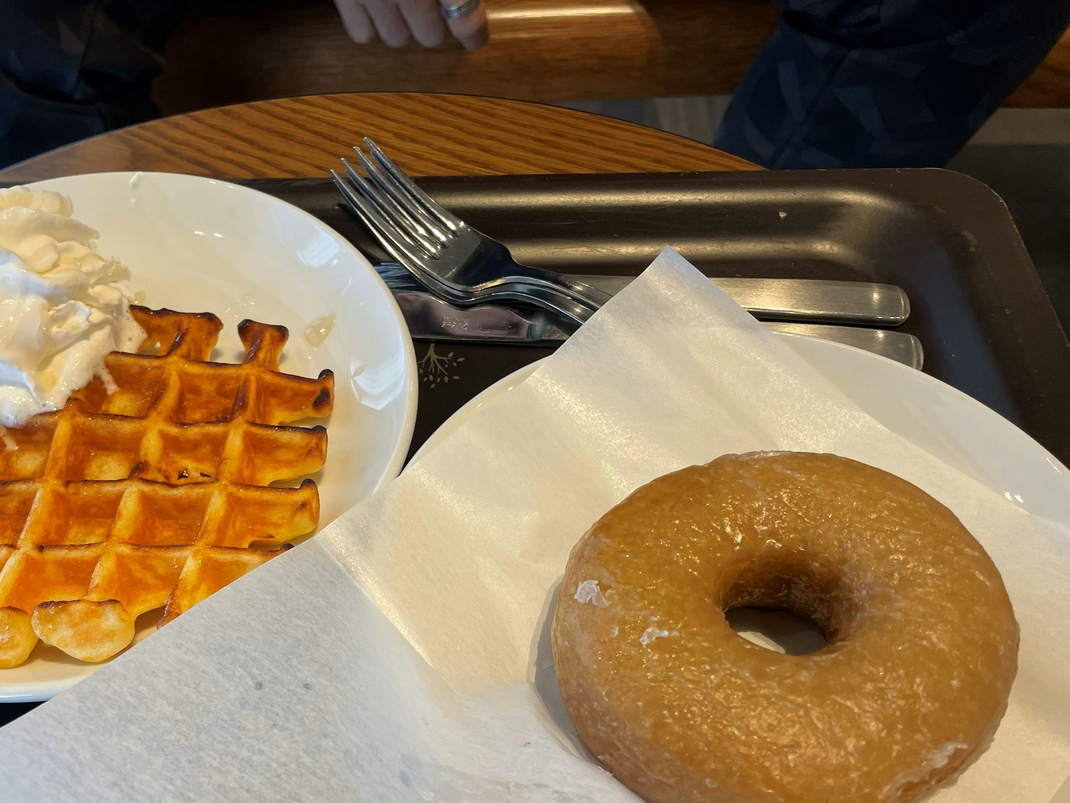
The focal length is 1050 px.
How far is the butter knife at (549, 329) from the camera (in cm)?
30.5
